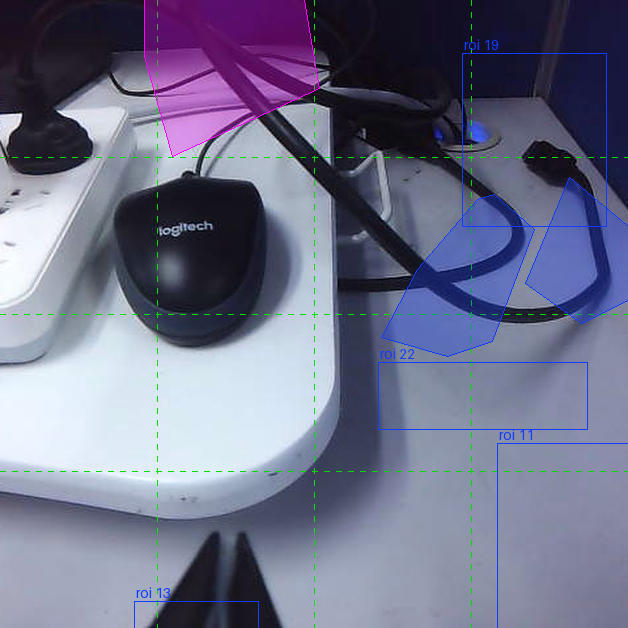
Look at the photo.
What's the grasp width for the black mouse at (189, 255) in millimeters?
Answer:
56
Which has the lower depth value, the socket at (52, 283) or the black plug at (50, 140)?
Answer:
socket
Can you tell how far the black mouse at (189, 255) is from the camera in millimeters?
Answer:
211
